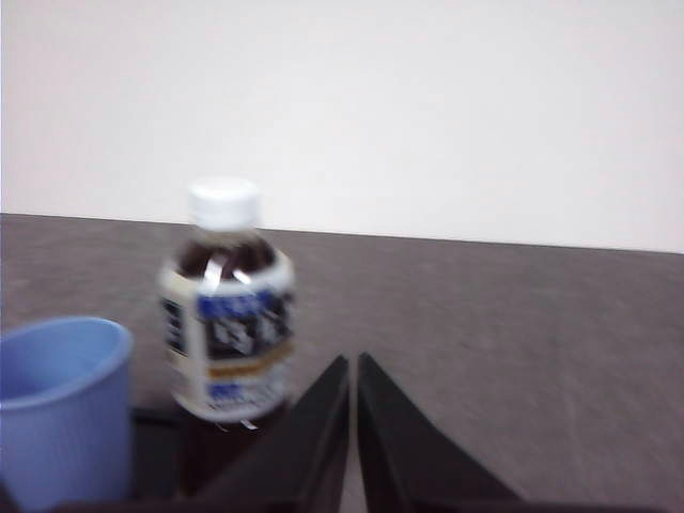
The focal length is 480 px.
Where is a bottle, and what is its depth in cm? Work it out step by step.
Position in the image: (227, 285)
Edge pixels: (166, 340), (290, 327)
Size in the image = sqrt((290 - 166)^2 + (340 - 327)^2) = 125 px
Actual size: about 5.9 cm
Depth = focal length * actual size / size in the image = 480 * 5.9 / 125 = 22.7 cm
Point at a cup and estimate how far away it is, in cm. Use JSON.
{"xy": [65, 428], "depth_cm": 24.0}
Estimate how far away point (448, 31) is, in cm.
62.6
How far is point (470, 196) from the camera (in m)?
0.706
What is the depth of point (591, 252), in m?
0.707
